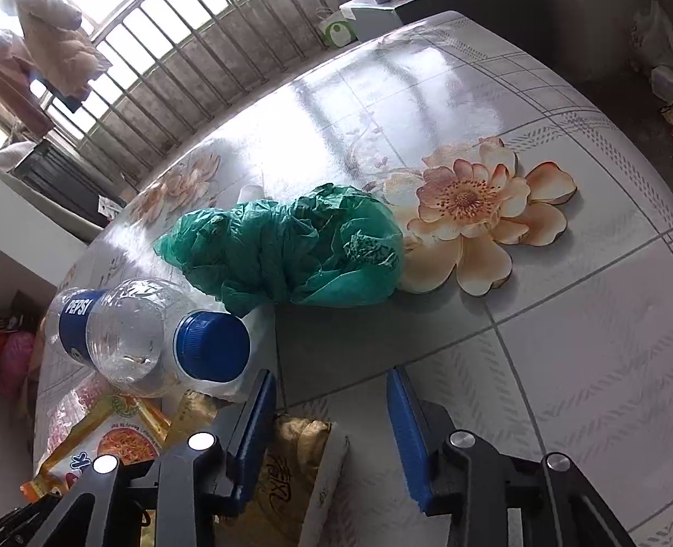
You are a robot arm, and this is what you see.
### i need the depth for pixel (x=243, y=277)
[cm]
13.2 centimetres or so.

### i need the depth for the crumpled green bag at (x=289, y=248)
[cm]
13.4 centimetres or so.

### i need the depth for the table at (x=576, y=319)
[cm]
10.3 centimetres or so.

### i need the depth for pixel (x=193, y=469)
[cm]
6.2 centimetres or so.

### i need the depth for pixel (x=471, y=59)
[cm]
21.8 centimetres or so.

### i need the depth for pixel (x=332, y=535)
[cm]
10.1 centimetres or so.

